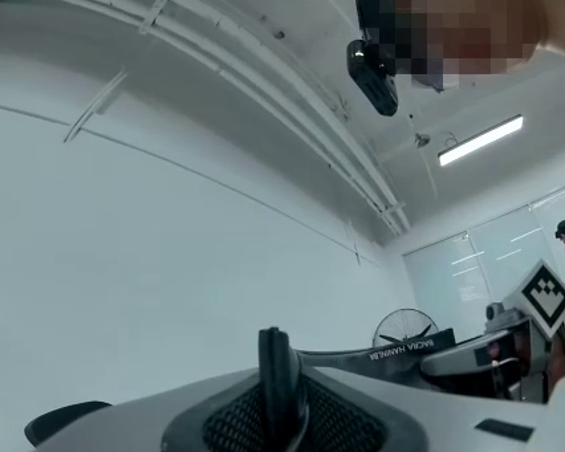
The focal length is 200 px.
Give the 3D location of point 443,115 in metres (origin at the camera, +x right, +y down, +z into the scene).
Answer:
(2.384, -1.780, 2.443)

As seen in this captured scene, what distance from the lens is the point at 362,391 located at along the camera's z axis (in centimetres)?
6.0

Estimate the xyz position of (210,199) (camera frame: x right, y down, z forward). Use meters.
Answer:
(-0.403, -0.156, 1.104)

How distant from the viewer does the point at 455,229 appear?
256.6cm

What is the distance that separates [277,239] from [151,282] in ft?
2.750

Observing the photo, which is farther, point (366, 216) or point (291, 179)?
point (366, 216)

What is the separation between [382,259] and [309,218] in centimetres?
191.2

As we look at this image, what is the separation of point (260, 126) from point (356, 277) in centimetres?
190.6

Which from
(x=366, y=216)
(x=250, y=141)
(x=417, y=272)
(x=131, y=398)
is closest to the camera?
(x=131, y=398)

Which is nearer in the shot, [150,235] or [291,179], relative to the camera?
[150,235]

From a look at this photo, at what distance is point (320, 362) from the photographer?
191mm

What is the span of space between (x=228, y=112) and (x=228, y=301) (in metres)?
1.734

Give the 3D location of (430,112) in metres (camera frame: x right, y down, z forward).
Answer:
(2.133, -1.781, 2.450)

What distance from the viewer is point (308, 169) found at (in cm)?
242.7

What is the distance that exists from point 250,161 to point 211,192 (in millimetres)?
603

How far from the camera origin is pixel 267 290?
1.059 m

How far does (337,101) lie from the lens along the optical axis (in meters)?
2.335

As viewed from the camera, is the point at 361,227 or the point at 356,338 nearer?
the point at 356,338

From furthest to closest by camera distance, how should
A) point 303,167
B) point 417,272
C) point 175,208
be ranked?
point 417,272, point 303,167, point 175,208

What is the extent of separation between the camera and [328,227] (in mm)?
2032

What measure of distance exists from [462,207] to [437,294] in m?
1.472

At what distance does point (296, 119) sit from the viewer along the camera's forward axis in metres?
1.569

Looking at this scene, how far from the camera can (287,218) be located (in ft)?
5.144
